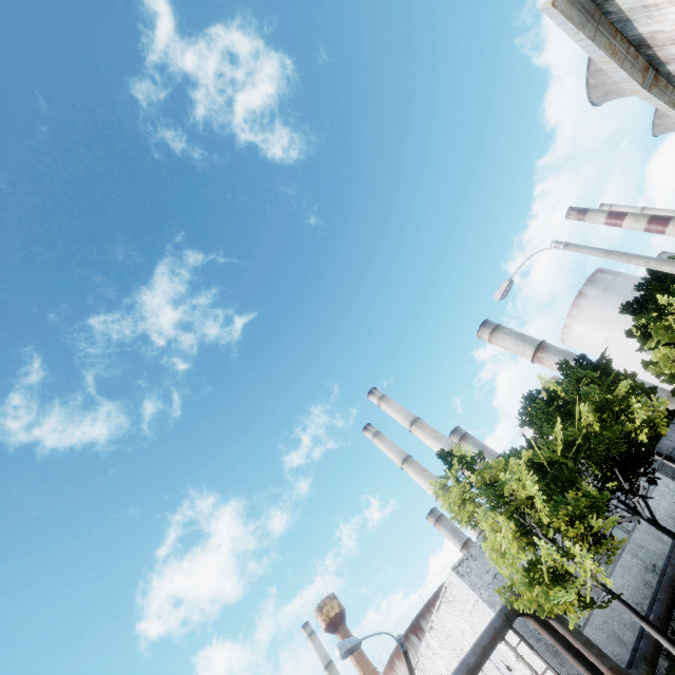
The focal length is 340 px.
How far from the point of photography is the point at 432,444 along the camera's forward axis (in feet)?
140

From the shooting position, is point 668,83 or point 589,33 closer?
point 589,33

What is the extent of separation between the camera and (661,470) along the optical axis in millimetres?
27297

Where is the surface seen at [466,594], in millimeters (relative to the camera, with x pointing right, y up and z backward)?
(6478, -12876, -16922)

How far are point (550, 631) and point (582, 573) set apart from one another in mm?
5050

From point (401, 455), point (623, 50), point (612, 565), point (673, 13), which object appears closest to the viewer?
point (673, 13)

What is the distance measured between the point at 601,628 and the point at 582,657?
3169 mm

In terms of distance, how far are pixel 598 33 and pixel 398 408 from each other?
137ft

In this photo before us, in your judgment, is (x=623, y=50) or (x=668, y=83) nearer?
(x=623, y=50)

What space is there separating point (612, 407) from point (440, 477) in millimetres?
8128

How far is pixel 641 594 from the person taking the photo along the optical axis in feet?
55.9

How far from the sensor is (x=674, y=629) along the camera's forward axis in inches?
622

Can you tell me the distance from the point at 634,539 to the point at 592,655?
33.3ft

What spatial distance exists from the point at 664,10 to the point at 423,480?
46.1 m

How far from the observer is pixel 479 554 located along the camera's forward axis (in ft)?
59.8

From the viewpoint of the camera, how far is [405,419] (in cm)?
4588

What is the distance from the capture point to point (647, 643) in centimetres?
1338

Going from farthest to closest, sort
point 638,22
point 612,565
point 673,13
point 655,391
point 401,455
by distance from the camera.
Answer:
point 401,455 → point 655,391 → point 612,565 → point 638,22 → point 673,13

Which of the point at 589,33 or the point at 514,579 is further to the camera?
the point at 514,579

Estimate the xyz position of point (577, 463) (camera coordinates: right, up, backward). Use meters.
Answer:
(9.97, -5.24, -14.02)

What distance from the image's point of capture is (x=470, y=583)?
16.9m

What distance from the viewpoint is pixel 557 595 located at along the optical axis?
1070cm

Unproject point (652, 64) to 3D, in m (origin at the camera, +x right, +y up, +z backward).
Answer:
(12.56, 10.88, -13.47)
